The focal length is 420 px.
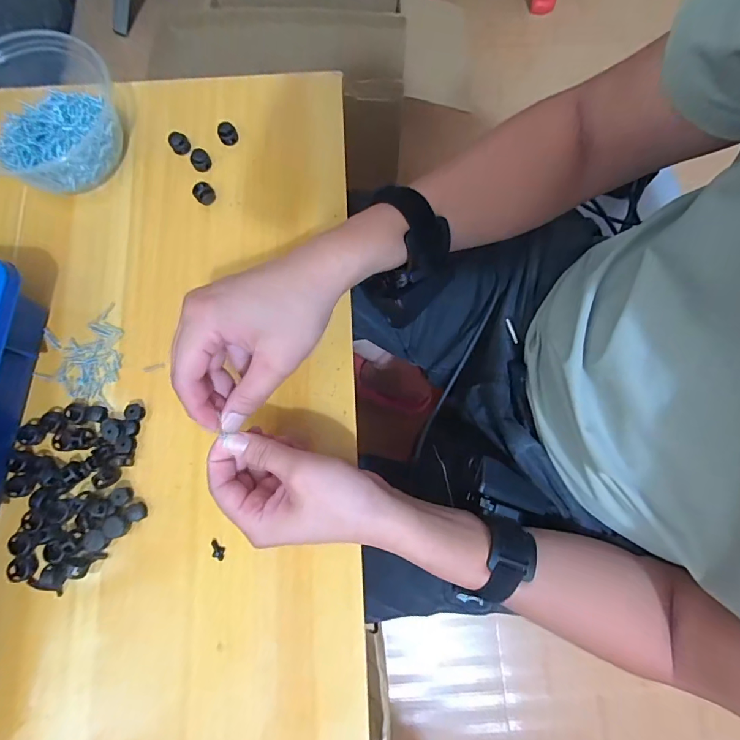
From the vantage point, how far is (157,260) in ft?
1.224

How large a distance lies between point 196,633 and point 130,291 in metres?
0.281

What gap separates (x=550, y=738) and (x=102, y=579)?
81.6cm

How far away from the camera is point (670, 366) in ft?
0.860

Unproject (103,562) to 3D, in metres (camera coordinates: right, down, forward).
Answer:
(-0.205, 0.148, 0.322)

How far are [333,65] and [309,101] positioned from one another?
0.358 metres

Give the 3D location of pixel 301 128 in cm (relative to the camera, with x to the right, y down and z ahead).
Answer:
(-6.4, -22.4, 38.8)

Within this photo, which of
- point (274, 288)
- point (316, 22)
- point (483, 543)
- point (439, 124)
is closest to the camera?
point (274, 288)

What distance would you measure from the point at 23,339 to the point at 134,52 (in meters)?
1.157

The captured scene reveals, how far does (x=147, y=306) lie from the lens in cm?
36.4

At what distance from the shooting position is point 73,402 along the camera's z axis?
1.121ft

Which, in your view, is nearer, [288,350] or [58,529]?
[288,350]

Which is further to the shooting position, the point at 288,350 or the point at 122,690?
the point at 122,690

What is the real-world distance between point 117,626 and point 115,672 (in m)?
0.030

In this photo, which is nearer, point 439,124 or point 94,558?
point 94,558

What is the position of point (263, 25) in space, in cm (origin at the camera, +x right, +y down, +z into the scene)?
(-15.8, -51.1, 62.0)

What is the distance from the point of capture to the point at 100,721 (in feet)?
0.973

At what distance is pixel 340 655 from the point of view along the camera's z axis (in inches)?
11.80

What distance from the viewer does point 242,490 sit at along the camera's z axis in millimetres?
277

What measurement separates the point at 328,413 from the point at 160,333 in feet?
0.528

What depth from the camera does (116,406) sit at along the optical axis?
0.340m

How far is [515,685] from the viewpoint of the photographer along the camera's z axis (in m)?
0.733

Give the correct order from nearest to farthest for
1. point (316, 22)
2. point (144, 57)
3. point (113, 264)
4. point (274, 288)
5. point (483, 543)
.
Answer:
1. point (274, 288)
2. point (483, 543)
3. point (113, 264)
4. point (316, 22)
5. point (144, 57)
